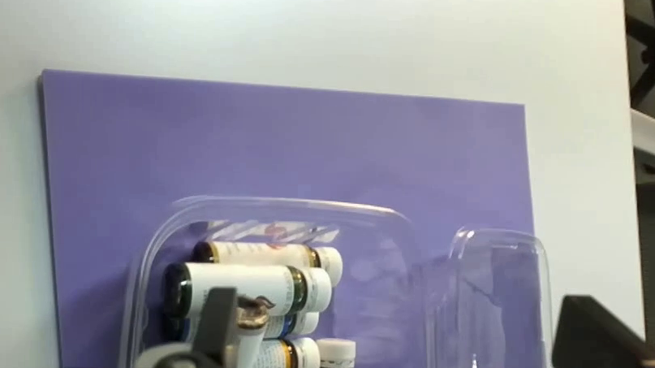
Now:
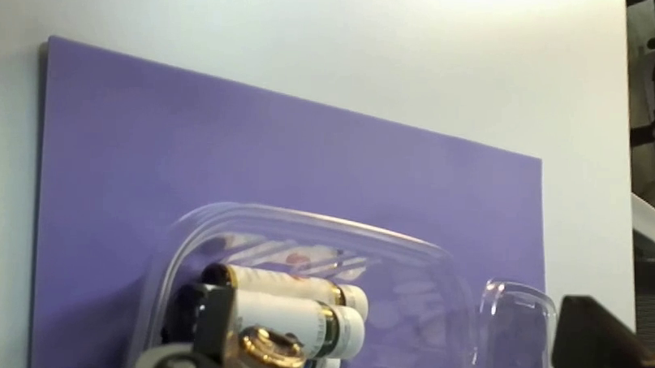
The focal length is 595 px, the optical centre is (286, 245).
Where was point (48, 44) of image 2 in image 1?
[42, 76]
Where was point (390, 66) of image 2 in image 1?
[358, 41]
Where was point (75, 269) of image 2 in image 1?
[86, 258]
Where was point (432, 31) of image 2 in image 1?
[399, 0]
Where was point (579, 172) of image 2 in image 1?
[568, 112]
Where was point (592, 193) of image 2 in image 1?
[585, 131]
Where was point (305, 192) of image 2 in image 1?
[282, 170]
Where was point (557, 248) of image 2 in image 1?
[546, 189]
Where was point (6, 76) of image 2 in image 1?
[12, 109]
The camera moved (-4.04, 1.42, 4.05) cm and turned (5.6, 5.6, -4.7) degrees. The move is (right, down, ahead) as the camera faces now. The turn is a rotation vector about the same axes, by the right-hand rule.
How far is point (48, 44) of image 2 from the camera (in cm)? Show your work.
In image 1: (42, 76)
Lens distortion: small
Corrected for the turn = (42, 76) rotated by (-5.6, -5.6, 4.7) degrees = (-9, 109)
Shift in y = 109 - 44 = 65 px
Pixels from centre = 109 - 245 = -136 px
Depth = (focal length * move down - pixels from centre * move ahead) / shift = (595 * 1.42 - (-136) * 4.05) / 65 = (844.9 - (-550.8)) / 65 = 1395.7 / 65 = 21.5 cm
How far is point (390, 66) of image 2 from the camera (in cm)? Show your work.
In image 1: (358, 41)
Lens distortion: small
Corrected for the turn = (358, 41) rotated by (-5.6, -5.6, 4.7) degrees = (312, 109)
Shift in x = 312 - 390 = -78 px
Pixels from centre = 312 - 286 = 26 px
Depth = (focal length * move right - pixels from centre * move ahead) / shift = (595 * (-4.04) - 26 * 4.05) / (-78) = (-2403.8 - 105.3) / (-78) = -2509.1 / (-78) = 32.2 cm
